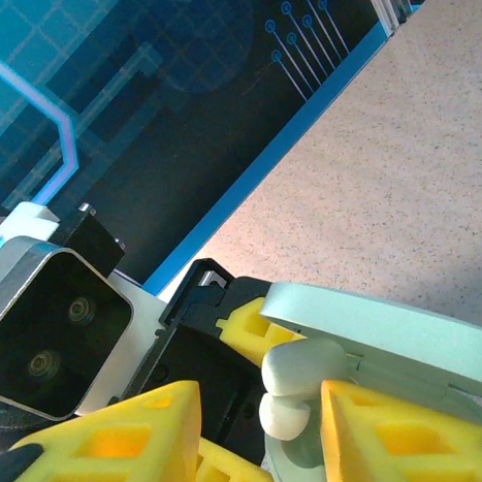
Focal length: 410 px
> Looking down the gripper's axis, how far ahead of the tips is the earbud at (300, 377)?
Roughly 0.6 cm
